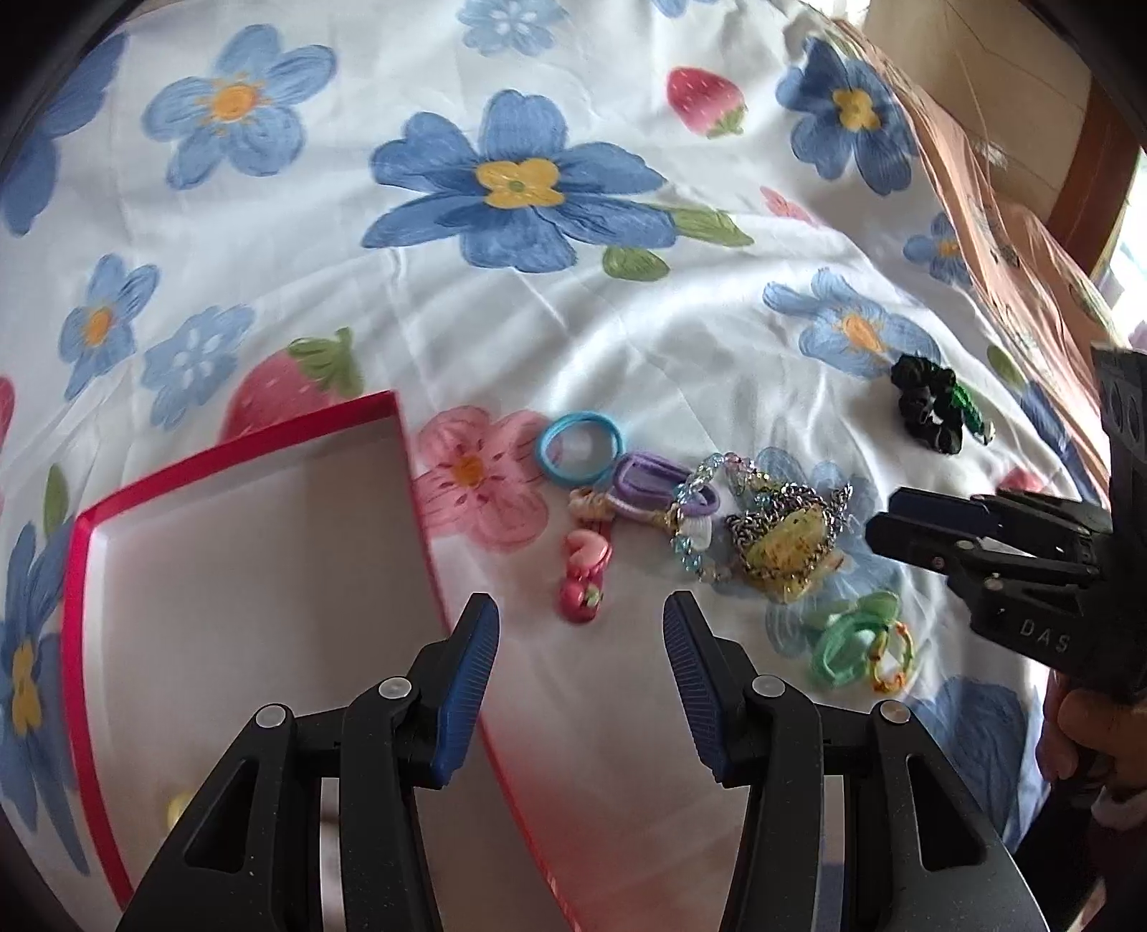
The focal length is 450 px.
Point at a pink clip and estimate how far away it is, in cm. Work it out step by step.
Position in the image: (585, 574)
Endpoints: (579, 623), (590, 530)
Apparent span = √((590 - 579)² + (623 - 530)²) = 94 px
Actual span ≈ 3.9 cm
Distance = focal length × actual span / apparent span = 450 × 3.9 / 94 = 18.7 cm
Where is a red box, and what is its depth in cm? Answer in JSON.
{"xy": [237, 449], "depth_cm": 17.8}
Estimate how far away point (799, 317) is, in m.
0.295
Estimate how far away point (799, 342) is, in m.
0.274
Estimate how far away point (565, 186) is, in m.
0.366
